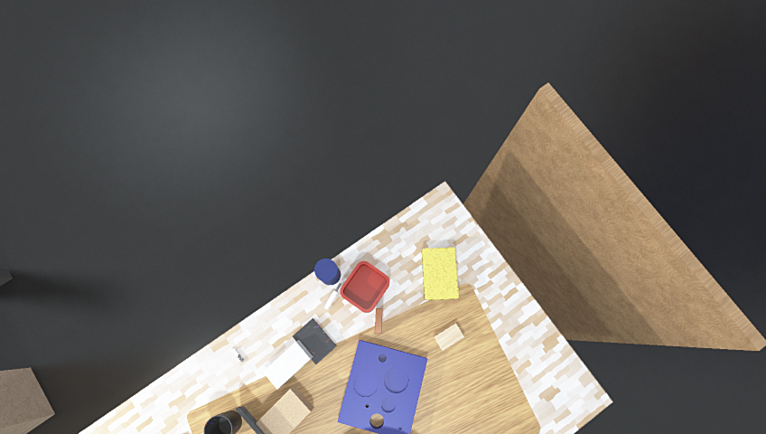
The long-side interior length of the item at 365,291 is 3 in.
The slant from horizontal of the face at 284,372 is 10 degrees.
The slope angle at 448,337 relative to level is 0 degrees.
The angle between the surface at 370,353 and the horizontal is 0 degrees.
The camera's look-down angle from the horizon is 77 degrees.
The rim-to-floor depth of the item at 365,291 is 1 in.
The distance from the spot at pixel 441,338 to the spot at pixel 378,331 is 5 in.
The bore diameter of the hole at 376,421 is 1 in.
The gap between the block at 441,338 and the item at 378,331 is 4 in.
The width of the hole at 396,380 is 2 in.
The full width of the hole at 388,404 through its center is 1 in.
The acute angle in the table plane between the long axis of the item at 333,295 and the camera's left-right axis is 60 degrees.
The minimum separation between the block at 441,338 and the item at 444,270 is 2 in.
